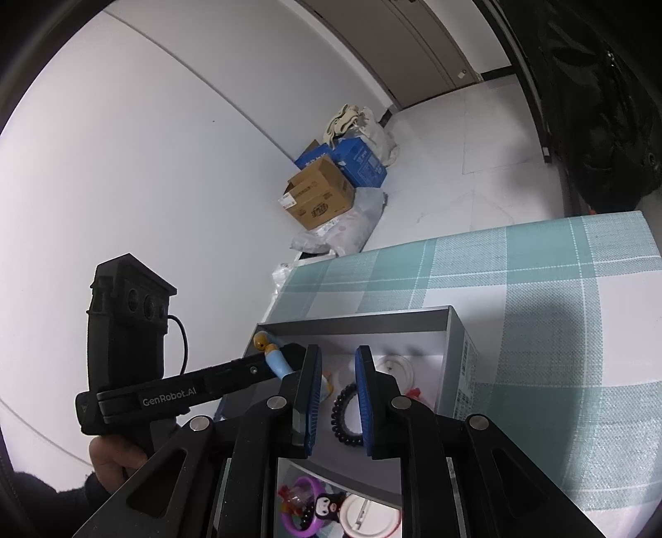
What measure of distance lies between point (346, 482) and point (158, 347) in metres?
0.17

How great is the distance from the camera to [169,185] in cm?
80.0

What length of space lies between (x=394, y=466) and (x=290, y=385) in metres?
0.11

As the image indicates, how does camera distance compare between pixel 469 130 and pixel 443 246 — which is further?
pixel 469 130

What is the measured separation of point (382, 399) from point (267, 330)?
178mm

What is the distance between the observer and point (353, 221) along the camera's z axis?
1031 mm

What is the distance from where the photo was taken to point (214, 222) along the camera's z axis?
37.29 inches

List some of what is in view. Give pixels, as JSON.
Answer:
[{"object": "black bead bracelet", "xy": [339, 420]}]

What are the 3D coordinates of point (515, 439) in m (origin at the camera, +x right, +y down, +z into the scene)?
(0.101, 0.087, 0.099)

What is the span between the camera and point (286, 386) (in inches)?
3.50

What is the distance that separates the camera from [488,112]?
104.4cm

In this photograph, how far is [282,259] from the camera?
1180 mm

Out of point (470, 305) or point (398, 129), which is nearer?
point (470, 305)

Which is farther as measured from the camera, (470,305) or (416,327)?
(470,305)

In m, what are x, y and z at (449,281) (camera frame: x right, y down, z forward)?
(0.094, -0.005, 0.199)

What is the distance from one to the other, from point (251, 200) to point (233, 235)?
0.18 metres

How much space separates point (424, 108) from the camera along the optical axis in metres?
1.63

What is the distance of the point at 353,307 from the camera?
259mm
